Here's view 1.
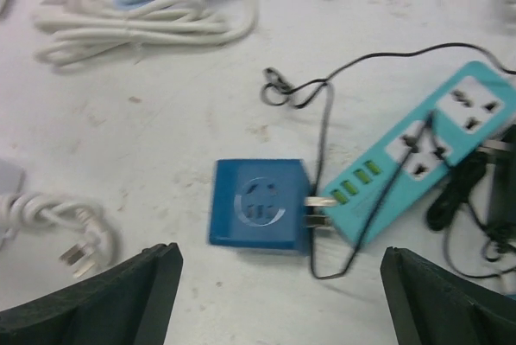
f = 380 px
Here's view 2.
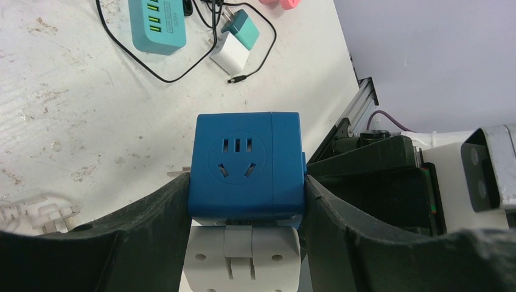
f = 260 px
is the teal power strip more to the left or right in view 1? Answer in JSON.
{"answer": "right"}
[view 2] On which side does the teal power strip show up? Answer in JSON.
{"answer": "left"}
